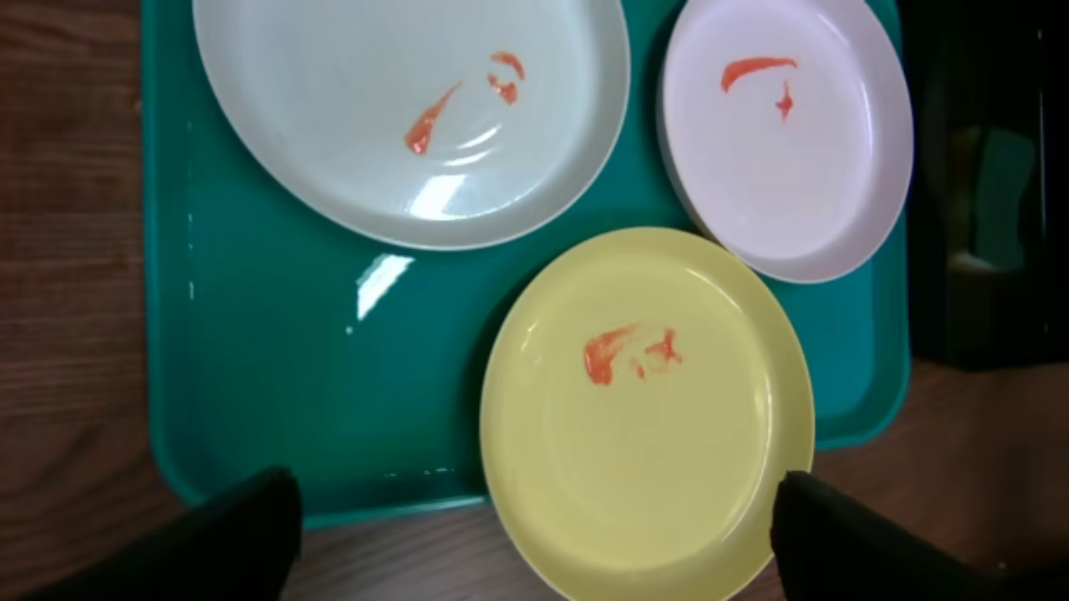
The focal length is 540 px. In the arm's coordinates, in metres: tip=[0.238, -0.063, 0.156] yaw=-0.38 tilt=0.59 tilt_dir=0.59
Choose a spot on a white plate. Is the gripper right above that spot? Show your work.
White plate: pixel (331, 69)
Where the gripper would land: (406, 382)
Offset right in the picture: about -0.035 m
Offset up in the picture: about 0.136 m
Picture right, in the arm's axes = (cos(yaw), sin(yaw)) = (cos(-0.38), sin(-0.38)) = (0.929, -0.371)
Picture up, in the arm's axes = (-sin(yaw), cos(yaw)) = (0.371, 0.929)
Move = offset right * picture right + offset up * picture up = -0.035 * (0.929, -0.371) + 0.136 * (0.371, 0.929) = (0.018, 0.139) m
Target = tip + move = (0.238, -0.063) + (0.018, 0.139) = (0.256, 0.076) m
Distance to move = sqrt(0.018^2 + 0.139^2) = 0.140 m
Lined up (within 0.02 m)? 0.140 >= 0.02, so no
